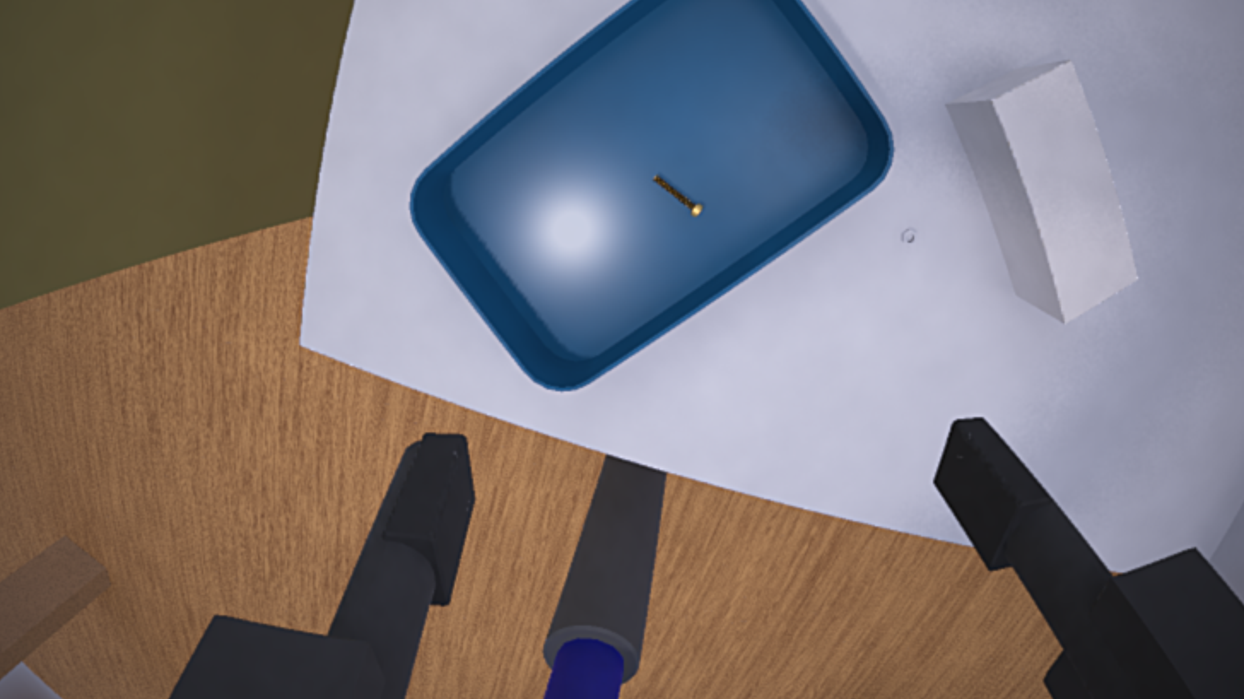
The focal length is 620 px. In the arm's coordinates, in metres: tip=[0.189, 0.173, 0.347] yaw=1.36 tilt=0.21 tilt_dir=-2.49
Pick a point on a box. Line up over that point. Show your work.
Box: pixel (1046, 188)
Where the gripper would land: (708, 228)
Error right in the image ~ 0.203 m
Error up in the image ~ 0.044 m
Image right, in the arm's axes = (cos(yaw), sin(yaw)) = (cos(1.36), sin(1.36)) = (0.209, 0.978)
Image up, in the arm's axes = (-sin(yaw), cos(yaw)) = (-0.978, 0.209)
Move = error right * image right + error up * image up = 0.203 * (0.209, 0.978) + 0.044 * (-0.978, 0.209) = (-0.001, 0.208) m
New position = tip + move = (0.189, 0.173) + (-0.001, 0.208) = (0.188, 0.381) m
Distance to move = sqrt((-0.001)**2 + 0.208**2) = 0.208 m
Lined up to begin with (within 0.02 m)? 0.208 >= 0.02, so no
